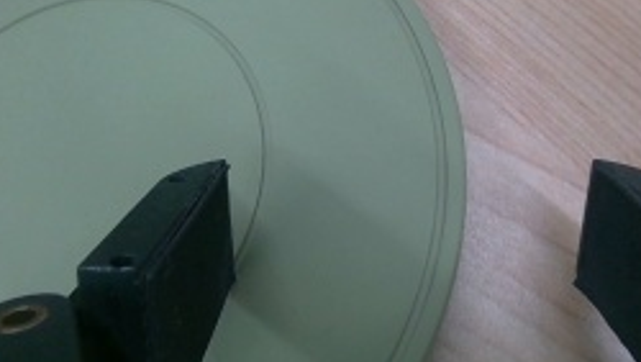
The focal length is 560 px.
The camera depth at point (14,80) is 11.3 centimeters.
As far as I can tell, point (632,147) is 11.7 centimeters from the camera.
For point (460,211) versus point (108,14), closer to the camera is point (460,211).
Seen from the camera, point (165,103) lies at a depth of 10.6 centimeters.
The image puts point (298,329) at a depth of 9.3 centimeters.
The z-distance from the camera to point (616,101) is 12.0 centimeters.
